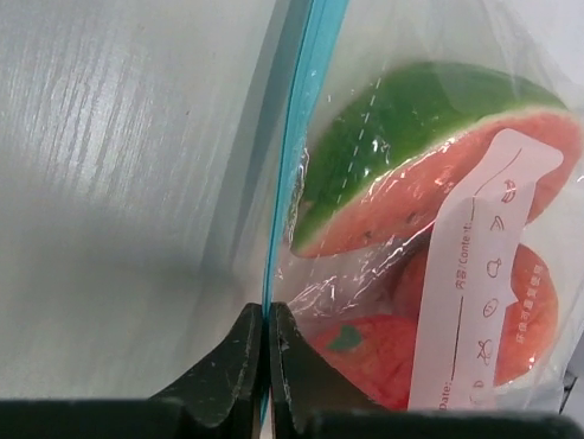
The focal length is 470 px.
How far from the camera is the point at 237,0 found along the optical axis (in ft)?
0.408

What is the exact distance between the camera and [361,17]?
154 millimetres

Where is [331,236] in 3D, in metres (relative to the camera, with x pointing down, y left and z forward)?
(0.005, -0.012, 0.144)

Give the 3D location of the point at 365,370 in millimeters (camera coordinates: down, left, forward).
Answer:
(50, -24, 150)

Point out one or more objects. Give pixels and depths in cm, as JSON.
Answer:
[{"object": "zip-top bag", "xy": [308, 90], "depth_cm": 14.5}]

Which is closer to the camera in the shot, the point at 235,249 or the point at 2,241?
the point at 2,241

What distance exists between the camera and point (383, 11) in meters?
0.160

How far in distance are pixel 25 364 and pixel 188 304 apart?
0.155ft

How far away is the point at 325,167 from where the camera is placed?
14.9cm

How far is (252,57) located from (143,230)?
2.24 inches

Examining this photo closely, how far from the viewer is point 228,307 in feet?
0.504

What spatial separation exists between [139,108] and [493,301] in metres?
0.121

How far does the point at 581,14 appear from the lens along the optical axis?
10.01 inches

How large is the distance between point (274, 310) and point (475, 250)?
0.221 feet

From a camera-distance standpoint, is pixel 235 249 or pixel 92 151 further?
pixel 235 249

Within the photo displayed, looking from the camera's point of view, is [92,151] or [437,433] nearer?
[437,433]

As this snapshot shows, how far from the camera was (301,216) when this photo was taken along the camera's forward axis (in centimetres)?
14.8

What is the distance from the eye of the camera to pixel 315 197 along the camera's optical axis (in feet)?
0.479
